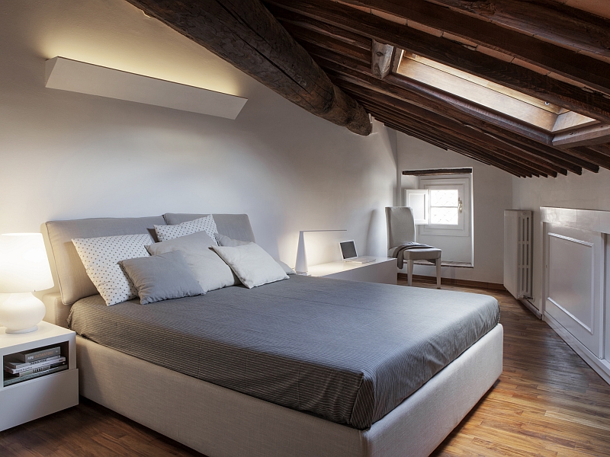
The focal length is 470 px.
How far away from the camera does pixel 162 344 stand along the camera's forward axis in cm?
233

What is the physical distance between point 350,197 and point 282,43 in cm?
365

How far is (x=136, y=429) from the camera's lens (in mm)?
2451

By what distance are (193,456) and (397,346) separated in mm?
1084

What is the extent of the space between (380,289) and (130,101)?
7.62 feet

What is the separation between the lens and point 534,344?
3985 millimetres

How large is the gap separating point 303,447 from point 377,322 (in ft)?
2.58

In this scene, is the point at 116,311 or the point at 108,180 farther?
the point at 108,180

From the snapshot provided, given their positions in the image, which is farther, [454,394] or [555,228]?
[555,228]

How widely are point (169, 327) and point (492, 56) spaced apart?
1.95m

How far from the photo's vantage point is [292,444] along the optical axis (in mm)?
1830

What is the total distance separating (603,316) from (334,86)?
8.41 feet

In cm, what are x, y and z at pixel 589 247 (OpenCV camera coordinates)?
(202, 14, 340)

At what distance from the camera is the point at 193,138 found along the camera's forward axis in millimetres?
4016

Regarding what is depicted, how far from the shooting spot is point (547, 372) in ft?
10.9

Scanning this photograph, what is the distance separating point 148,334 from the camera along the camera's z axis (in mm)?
2400

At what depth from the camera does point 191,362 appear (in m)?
2.19

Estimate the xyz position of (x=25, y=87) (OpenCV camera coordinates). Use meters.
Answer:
(-1.77, -0.89, 2.95)

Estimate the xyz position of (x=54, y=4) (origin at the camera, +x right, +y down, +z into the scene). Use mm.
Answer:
(-1632, -1463, 3046)

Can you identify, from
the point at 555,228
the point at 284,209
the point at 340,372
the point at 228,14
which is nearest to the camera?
the point at 340,372

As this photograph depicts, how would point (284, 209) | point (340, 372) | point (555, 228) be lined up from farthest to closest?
point (284, 209) > point (555, 228) > point (340, 372)

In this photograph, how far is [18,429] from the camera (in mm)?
2451

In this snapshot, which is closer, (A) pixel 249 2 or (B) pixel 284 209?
(A) pixel 249 2
